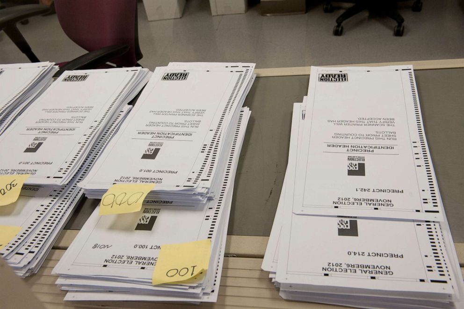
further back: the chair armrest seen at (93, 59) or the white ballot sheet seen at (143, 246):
the chair armrest
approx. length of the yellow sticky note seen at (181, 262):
0.090 meters
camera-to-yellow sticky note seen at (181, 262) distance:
0.747 meters
